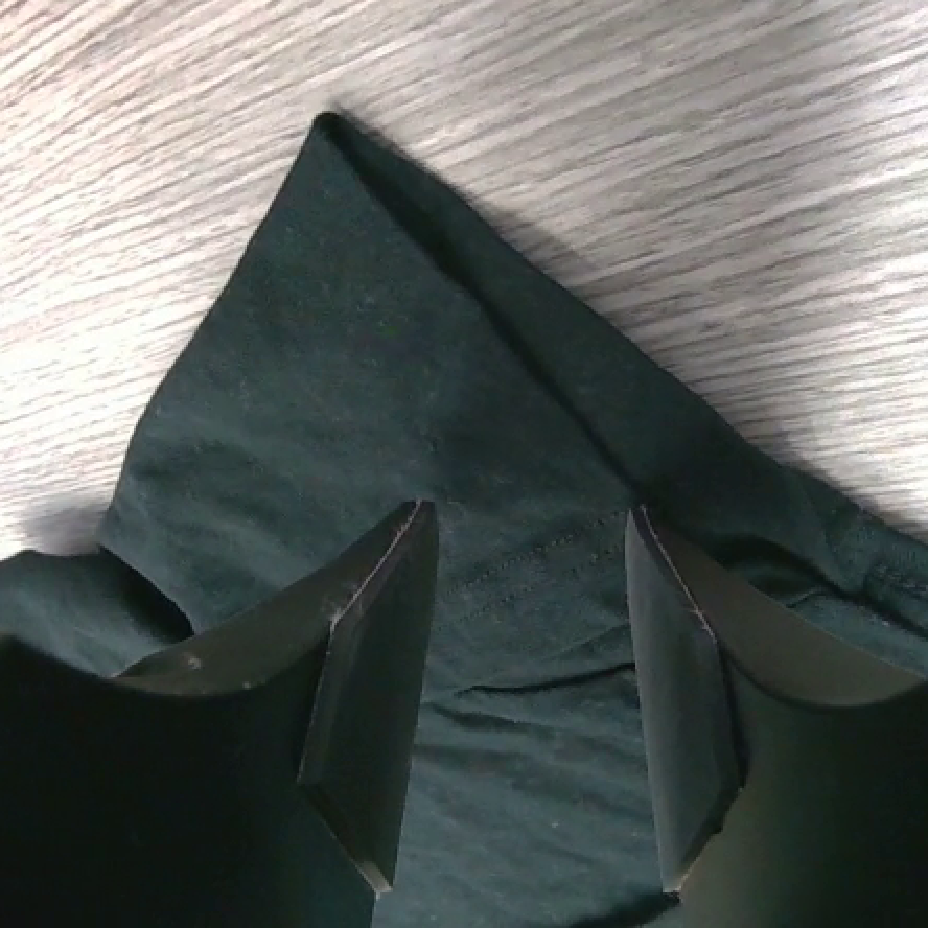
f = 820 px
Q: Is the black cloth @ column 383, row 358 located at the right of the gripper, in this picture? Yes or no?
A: no
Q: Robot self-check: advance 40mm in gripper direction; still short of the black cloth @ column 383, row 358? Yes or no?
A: no
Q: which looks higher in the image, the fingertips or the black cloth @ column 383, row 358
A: the black cloth @ column 383, row 358
